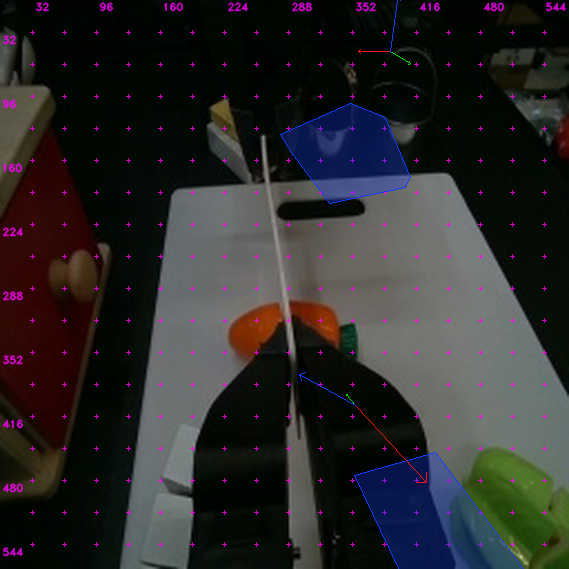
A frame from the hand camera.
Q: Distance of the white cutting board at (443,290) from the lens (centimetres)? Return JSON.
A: {"answer_cm": 24.6}
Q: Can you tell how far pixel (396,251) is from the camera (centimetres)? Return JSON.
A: {"answer_cm": 26.3}
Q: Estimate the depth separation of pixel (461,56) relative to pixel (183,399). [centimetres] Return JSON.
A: {"answer_cm": 22.9}
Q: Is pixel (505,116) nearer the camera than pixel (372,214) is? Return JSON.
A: {"answer": false}
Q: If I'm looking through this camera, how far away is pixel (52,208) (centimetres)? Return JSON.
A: {"answer_cm": 18.5}
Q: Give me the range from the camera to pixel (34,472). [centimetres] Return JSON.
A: {"answer_cm": 17.2}
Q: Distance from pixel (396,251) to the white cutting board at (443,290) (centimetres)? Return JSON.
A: {"answer_cm": 3.9}
